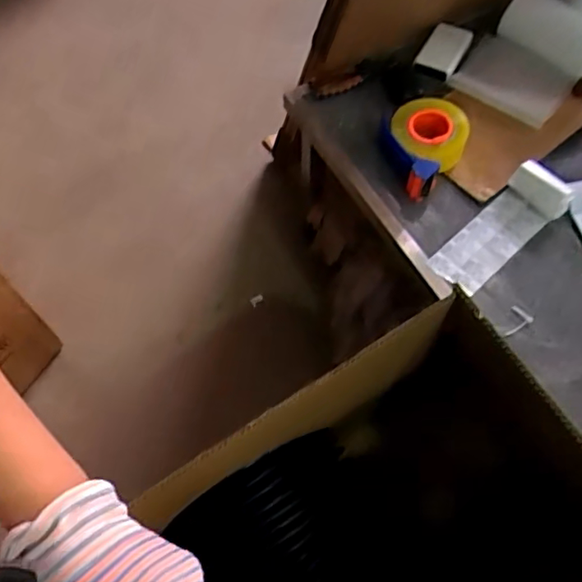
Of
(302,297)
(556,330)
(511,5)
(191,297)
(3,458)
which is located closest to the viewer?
(3,458)

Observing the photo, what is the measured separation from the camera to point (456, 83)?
976 millimetres

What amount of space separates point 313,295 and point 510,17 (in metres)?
0.635

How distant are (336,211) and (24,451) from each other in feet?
2.960

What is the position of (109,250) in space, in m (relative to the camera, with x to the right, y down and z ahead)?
(-0.512, -0.115, 1.668)

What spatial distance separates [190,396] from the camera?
53.69 inches

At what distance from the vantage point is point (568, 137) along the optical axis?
91.8cm

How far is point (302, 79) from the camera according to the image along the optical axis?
1.025m

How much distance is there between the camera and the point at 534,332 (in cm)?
81.7

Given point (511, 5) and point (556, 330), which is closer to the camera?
point (556, 330)

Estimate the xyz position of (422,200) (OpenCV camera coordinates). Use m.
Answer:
(0.207, -0.142, 0.933)

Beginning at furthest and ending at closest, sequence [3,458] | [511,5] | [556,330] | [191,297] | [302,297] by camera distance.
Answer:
[191,297] > [302,297] > [511,5] > [556,330] > [3,458]

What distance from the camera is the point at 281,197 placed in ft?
4.642

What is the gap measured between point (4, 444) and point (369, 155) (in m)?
0.774

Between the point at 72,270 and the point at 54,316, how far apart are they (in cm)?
13.8

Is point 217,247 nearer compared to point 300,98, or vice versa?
point 300,98

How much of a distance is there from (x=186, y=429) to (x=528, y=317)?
0.809 metres

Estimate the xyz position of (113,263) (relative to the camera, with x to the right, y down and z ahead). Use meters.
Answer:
(-0.500, -0.078, 1.666)

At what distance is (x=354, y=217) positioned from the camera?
3.728 ft

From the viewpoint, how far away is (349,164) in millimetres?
1015

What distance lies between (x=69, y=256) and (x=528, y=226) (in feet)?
4.086

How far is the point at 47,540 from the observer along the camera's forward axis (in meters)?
0.309
